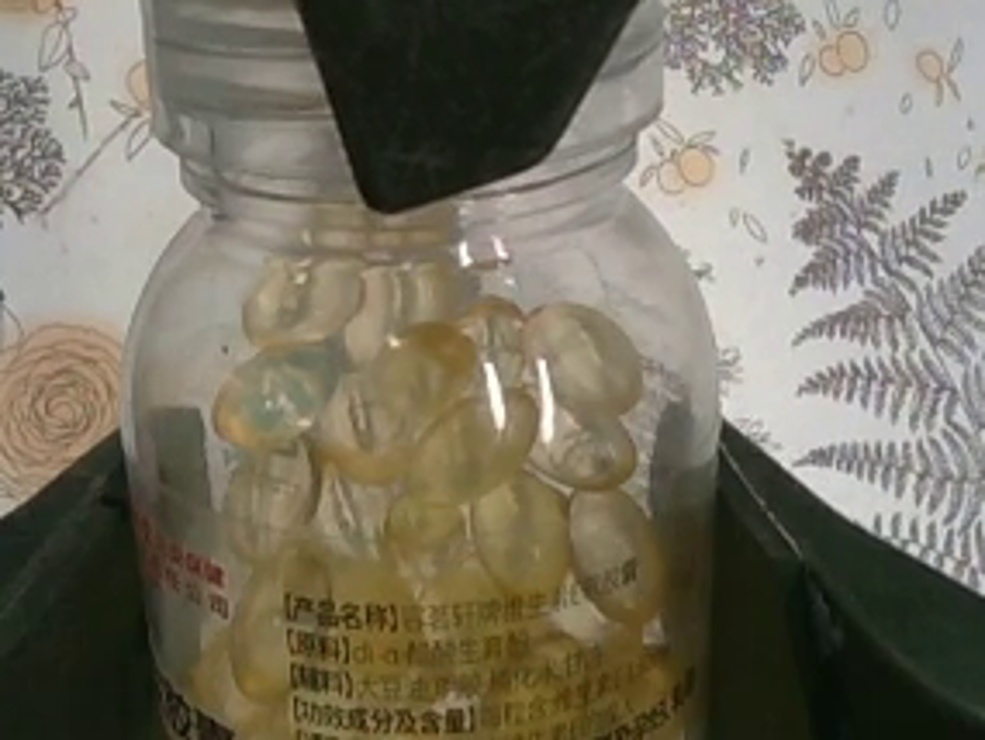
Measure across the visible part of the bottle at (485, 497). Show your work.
Real size ≈ 4.7 cm
Edges: (133, 497), (710, 497)
Size in the image = 710 - 133 = 577 px
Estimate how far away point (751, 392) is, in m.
0.336
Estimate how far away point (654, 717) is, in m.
0.108
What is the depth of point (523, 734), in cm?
10.1
